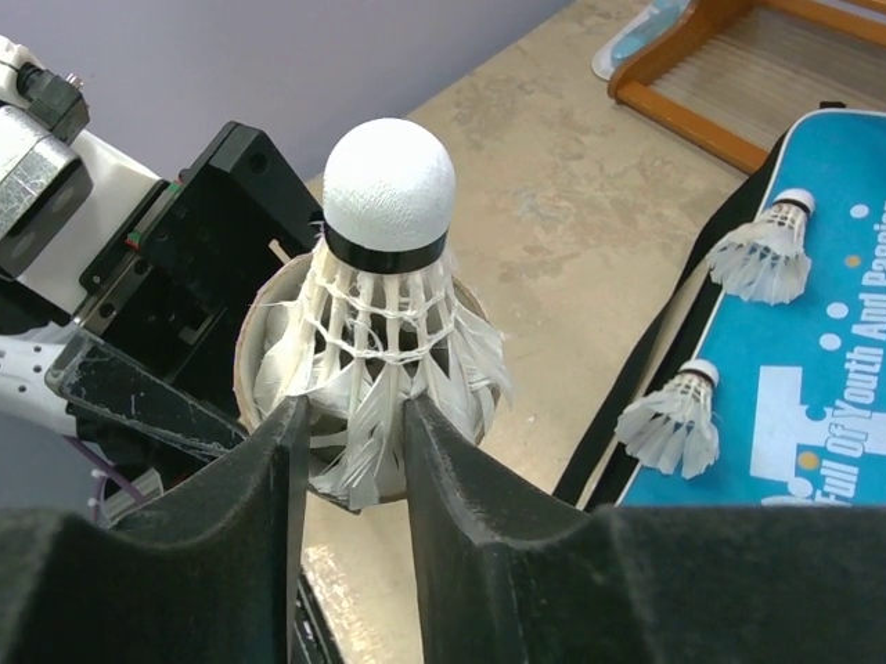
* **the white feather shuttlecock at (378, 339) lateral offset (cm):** right by 0.5
